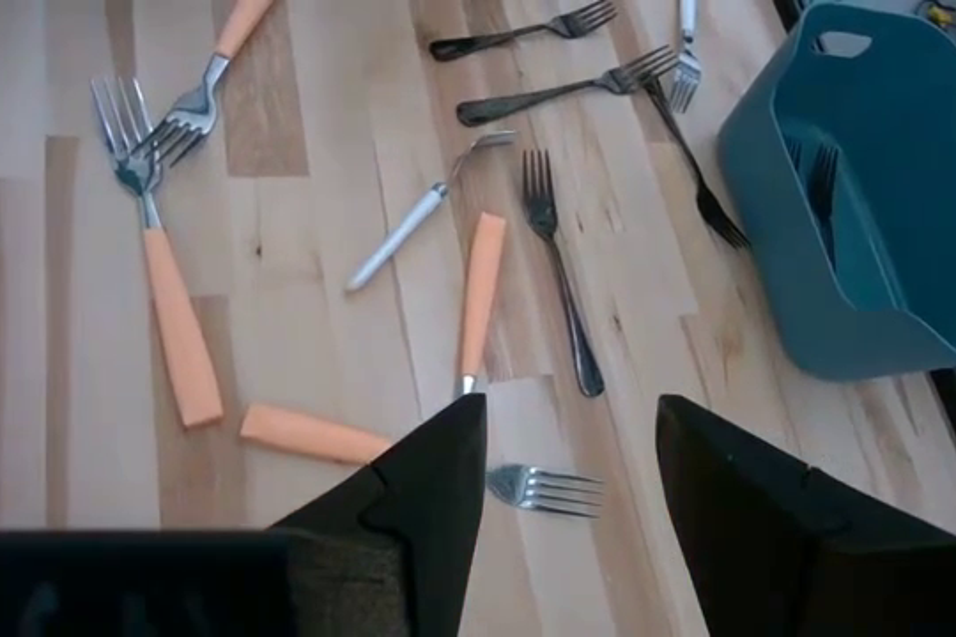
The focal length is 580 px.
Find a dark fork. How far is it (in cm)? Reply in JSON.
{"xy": [535, 160], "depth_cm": 42.6}
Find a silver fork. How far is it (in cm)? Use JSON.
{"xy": [535, 489], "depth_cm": 34.3}
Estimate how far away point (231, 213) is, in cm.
33.4
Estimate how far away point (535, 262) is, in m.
0.397
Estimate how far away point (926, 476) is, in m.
0.457
